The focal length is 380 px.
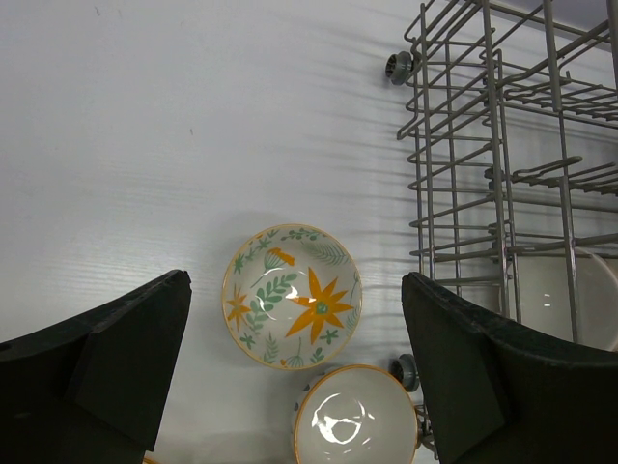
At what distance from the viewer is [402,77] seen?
0.42 m

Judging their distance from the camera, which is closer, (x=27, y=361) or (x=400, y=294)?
(x=27, y=361)

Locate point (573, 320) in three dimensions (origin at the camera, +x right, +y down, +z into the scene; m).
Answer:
(0.145, 0.046, 0.207)

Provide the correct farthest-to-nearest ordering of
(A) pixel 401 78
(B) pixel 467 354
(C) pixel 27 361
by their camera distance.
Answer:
(A) pixel 401 78, (B) pixel 467 354, (C) pixel 27 361

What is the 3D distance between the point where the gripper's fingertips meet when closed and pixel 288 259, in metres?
0.21

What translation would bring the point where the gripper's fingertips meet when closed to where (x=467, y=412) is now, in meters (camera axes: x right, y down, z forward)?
(0.042, 0.025, -0.062)

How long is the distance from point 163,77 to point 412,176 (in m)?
0.28

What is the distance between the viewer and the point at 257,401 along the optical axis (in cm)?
34.0

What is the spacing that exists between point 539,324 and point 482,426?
356 millimetres

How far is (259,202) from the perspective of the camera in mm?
373

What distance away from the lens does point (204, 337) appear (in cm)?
33.7

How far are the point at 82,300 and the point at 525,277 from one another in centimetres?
42.0

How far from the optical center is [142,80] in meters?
0.36

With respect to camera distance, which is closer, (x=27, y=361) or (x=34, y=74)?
(x=27, y=361)

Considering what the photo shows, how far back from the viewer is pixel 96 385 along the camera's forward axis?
8.5 centimetres

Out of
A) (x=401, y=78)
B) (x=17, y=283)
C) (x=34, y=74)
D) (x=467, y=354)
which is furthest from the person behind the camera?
(x=401, y=78)

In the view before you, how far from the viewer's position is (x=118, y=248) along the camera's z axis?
330mm

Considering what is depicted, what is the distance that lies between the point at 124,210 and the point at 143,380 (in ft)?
0.87

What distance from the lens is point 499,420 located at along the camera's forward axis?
2.87 inches

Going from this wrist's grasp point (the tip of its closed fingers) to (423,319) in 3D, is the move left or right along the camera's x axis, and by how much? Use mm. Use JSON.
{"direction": "right", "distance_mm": 42}

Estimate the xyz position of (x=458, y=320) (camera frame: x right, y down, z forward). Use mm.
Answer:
(36, 21, 93)

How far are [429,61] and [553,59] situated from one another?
0.23 meters

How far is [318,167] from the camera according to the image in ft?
1.30

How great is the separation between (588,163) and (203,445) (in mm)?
574

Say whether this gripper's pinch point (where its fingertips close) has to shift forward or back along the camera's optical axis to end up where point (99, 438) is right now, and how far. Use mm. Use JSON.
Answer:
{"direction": "back", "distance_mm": 62}

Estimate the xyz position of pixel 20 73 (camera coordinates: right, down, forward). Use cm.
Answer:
(-25.7, -14.4, 33.1)

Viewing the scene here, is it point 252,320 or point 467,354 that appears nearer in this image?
point 467,354
